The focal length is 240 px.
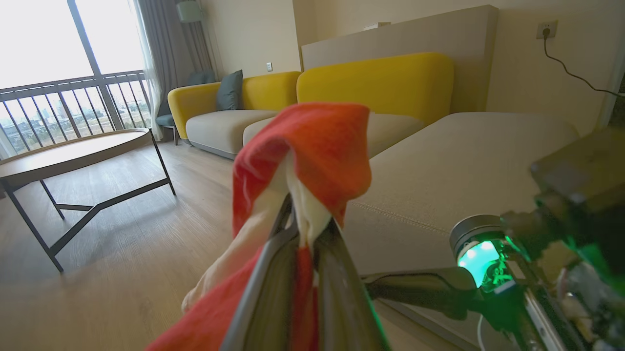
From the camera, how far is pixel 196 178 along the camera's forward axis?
70.58 inches

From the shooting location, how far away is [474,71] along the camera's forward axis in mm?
1303

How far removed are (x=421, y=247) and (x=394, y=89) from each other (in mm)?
1152

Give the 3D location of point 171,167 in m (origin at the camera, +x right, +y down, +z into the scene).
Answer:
(-1.217, -0.008, 2.084)

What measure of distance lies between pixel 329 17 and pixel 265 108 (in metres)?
1.046

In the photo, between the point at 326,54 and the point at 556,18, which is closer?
the point at 556,18

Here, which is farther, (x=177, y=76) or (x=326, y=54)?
(x=177, y=76)

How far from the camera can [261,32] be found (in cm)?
252.7

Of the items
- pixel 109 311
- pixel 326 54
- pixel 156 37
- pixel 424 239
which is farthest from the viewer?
pixel 156 37

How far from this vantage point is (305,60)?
2.184 meters

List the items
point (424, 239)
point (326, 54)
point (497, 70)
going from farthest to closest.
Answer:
1. point (326, 54)
2. point (497, 70)
3. point (424, 239)

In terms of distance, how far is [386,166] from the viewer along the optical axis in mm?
685

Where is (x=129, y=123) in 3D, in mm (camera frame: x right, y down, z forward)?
(-2385, -593, 3104)

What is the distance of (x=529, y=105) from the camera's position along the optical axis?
1301 millimetres

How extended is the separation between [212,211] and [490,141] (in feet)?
4.244

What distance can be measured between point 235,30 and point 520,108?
2.897 meters

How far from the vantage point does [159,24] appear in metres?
2.835

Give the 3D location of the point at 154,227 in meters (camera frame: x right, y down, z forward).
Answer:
(-0.805, 0.309, 1.224)

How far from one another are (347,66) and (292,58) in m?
0.951

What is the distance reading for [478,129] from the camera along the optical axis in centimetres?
89.6

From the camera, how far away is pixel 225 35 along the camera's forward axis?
302.7 cm

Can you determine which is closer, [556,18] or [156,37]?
[556,18]

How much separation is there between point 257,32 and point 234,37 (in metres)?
0.506
